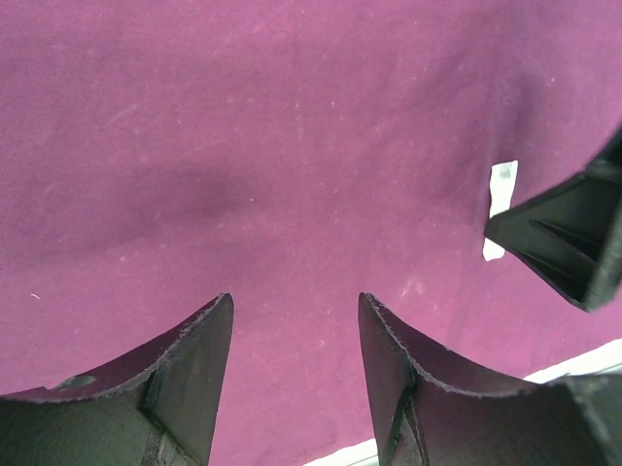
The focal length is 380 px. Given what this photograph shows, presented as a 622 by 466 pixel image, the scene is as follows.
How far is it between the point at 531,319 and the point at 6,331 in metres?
0.373

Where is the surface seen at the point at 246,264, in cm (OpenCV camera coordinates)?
(-3.8, 1.5, 20.5)

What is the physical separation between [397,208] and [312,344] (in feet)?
0.336

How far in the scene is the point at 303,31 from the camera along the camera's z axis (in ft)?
0.555

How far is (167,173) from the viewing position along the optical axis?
17.1 cm

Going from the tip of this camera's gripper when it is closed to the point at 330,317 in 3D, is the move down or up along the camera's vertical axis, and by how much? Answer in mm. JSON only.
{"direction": "down", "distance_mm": 28}

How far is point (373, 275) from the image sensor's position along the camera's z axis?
0.242 metres

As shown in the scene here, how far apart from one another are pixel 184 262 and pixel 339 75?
121 millimetres

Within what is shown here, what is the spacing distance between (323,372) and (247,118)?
174mm

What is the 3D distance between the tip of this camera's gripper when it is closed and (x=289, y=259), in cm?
6.7

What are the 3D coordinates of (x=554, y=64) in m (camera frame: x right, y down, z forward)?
(0.146, -0.106, 0.231)

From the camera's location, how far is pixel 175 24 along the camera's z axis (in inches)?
5.92

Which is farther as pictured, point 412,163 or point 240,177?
point 412,163

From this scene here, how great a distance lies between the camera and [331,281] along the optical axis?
231 mm

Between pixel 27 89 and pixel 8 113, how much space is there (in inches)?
0.46

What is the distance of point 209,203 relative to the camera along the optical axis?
0.184 metres

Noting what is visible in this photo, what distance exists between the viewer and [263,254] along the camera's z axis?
20.6 centimetres

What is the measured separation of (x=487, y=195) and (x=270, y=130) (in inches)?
6.15

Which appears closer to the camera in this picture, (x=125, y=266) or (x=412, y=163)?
(x=125, y=266)

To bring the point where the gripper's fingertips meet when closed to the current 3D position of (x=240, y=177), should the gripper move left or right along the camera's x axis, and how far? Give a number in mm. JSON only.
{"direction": "left", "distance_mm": 29}

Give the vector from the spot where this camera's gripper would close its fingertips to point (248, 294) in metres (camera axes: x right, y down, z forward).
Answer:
(-0.030, 0.008, 0.064)

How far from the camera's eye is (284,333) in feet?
0.765

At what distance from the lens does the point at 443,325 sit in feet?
0.950

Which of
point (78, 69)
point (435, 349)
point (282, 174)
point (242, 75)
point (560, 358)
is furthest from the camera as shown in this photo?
point (560, 358)

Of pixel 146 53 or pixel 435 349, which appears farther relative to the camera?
pixel 146 53

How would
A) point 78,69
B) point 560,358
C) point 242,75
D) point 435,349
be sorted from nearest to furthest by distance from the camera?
point 435,349 → point 78,69 → point 242,75 → point 560,358

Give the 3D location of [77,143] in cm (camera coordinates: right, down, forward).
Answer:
(-9.8, -3.8, 15.4)
